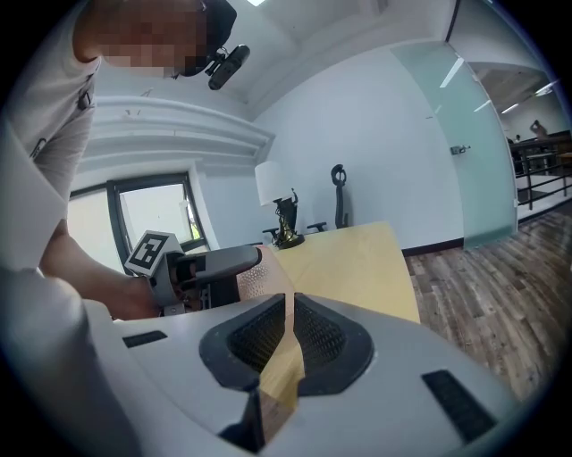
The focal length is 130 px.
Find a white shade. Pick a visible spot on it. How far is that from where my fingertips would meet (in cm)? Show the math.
Where the fingertips would meet: at (278, 290), depth ≈ 10.7 cm
White shade: at (273, 187), depth ≈ 52.7 cm
Forward = object depth - fingertip depth = 52.7 - 10.7 = 42.0 cm
Right of the fingertips ≈ -4.9 cm
Down from the fingertips ≈ -21.0 cm
Straight-line distance = √(forward² + right² + down²) = √(42.0² + (-4.9)² + (-21.0)²) = 47.2 cm
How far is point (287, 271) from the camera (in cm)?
34.7
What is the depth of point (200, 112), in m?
0.88
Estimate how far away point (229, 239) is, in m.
1.49
